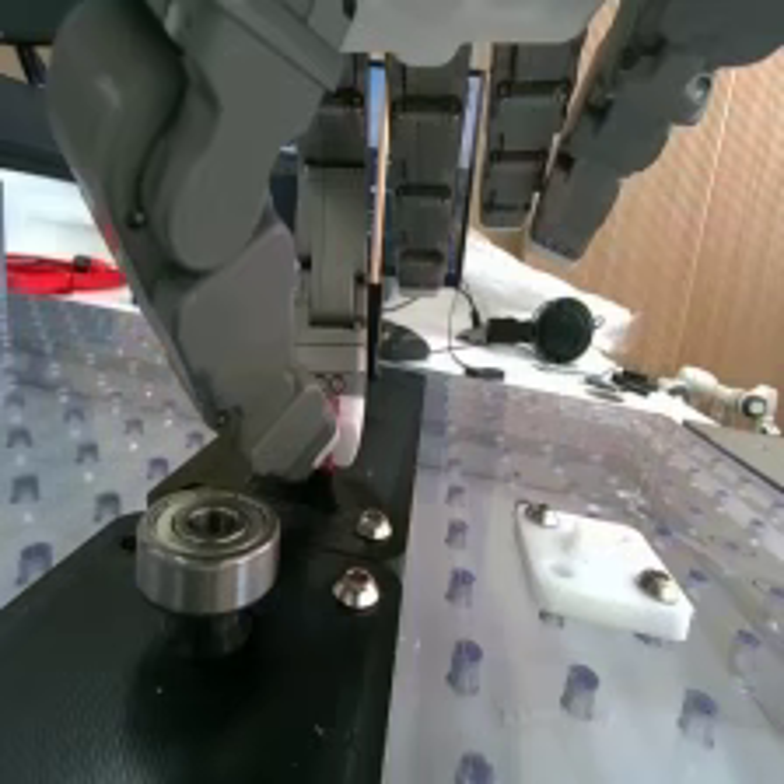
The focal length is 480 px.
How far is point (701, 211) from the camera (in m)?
2.42
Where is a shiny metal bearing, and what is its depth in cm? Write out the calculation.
Pixel: (208, 554)
Edges: (138, 551), (278, 551)
Span in pixels = 278 − 138 = 140 px
Physical span ≈ 2.2 cm
Distance = focal length × physical span / span in pixels = 480 × 2.2 / 140 = 7.5 cm
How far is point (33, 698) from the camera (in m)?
0.07
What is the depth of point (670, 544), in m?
0.16
